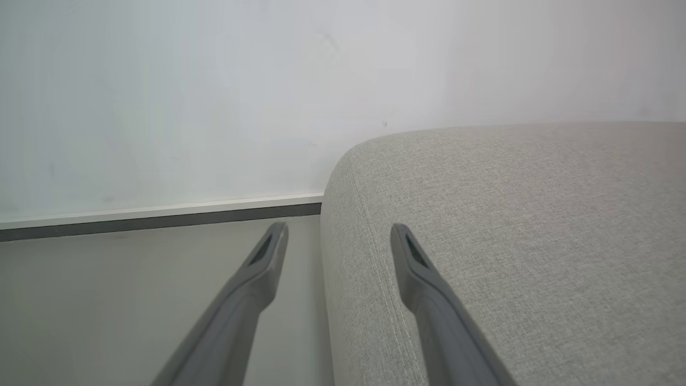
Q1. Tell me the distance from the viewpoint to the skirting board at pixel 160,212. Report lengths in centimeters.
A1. 64.5 centimeters

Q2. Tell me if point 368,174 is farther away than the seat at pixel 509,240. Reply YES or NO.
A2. YES

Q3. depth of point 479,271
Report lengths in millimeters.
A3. 179 millimeters

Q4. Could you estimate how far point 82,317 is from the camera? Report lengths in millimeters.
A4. 494 millimeters

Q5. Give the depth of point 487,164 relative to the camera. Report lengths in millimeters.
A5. 265 millimeters

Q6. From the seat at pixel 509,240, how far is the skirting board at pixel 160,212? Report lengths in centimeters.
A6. 73.7 centimeters

